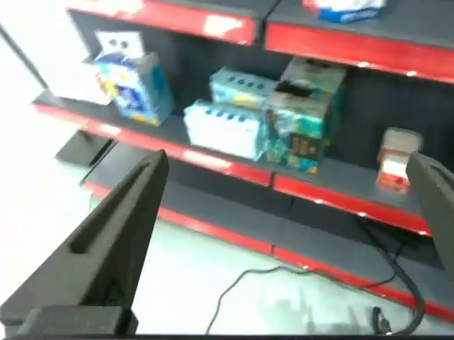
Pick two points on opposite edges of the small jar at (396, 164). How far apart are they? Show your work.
Actual size ≈ 15.0 cm
Endpoints: (390, 188), (405, 130)
Size in pixels = √((405 − 390)² + (188 − 130)²) = 60 px
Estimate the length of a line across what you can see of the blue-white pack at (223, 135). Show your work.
Actual size ≈ 12.0 cm
Endpoints: (220, 152), (230, 105)
Size in pixels = √((230 − 220)² + (152 − 105)²) = 48 px
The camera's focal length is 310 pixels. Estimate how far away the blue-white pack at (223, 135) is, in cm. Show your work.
Depth = focal length × actual size ÷ size in pixels = 310 × 12.0 ÷ 48 = 77.5 cm
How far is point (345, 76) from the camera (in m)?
0.706
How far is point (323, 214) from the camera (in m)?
1.091
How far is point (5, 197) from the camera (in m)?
1.340
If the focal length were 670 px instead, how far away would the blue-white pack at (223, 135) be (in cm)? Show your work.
Depth = focal length × actual size ÷ size in pixels = 670 × 12.0 ÷ 48 = 167.5 cm
